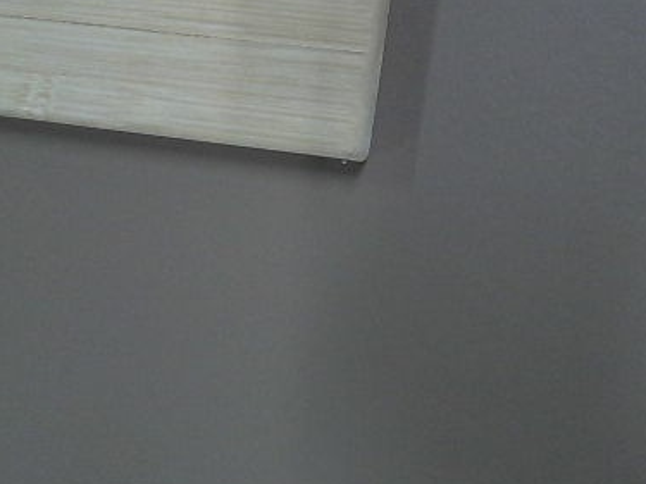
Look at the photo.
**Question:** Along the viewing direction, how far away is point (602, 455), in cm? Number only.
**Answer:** 29.8

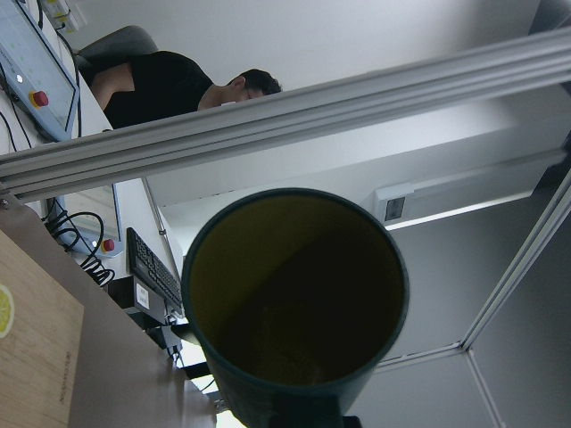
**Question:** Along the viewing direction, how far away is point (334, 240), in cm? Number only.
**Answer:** 16.7

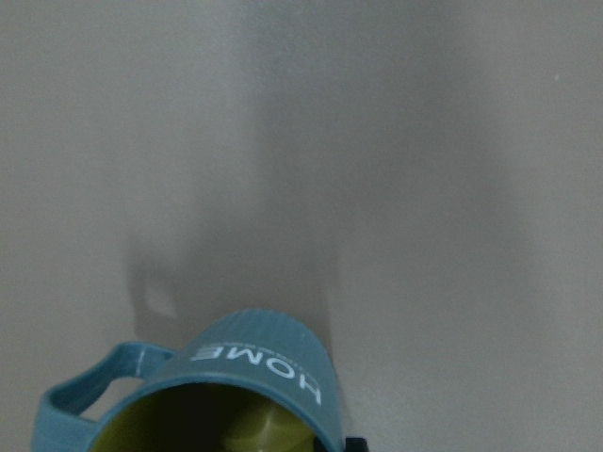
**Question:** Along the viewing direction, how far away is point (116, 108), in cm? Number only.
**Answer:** 22.6

